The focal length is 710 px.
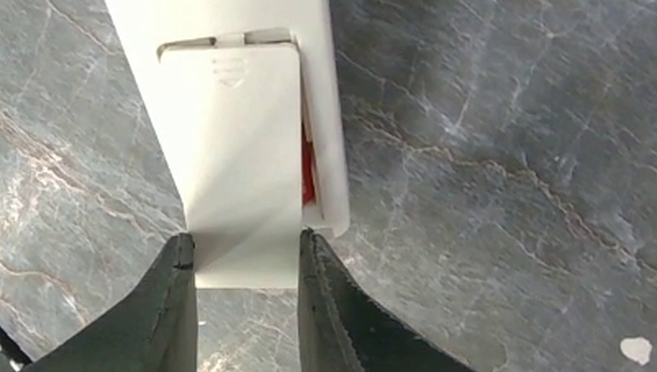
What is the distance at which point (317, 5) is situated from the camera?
0.113m

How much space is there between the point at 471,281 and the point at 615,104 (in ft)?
0.170

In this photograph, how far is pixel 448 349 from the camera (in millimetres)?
182

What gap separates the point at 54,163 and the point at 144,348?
0.126m

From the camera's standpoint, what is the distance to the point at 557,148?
15.8 cm

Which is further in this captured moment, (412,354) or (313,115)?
(313,115)

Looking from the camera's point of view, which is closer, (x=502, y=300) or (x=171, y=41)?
(x=171, y=41)

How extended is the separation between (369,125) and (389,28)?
0.023 metres

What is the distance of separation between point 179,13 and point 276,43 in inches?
0.66

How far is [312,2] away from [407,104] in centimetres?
5.6

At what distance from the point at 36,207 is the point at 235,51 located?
0.373 ft

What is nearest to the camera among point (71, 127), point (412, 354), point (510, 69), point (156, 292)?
point (412, 354)

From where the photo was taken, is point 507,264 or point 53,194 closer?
point 507,264

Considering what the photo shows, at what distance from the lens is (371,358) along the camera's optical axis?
0.083 metres

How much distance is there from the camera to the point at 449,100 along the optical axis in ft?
0.525

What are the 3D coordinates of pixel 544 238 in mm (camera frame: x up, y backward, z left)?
(-12, -166, -48)

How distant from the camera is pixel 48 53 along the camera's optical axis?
0.598 feet

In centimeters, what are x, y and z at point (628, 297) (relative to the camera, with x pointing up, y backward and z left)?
(-2.5, -16.6, -6.6)

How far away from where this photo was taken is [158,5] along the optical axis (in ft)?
0.360

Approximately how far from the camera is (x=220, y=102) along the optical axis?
0.404ft

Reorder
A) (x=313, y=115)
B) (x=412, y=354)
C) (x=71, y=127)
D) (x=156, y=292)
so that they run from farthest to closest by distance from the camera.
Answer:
(x=71, y=127)
(x=313, y=115)
(x=156, y=292)
(x=412, y=354)

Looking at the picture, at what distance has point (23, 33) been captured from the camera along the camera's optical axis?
0.182 meters

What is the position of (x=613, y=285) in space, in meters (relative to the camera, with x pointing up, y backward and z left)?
(-0.022, -0.166, -0.063)
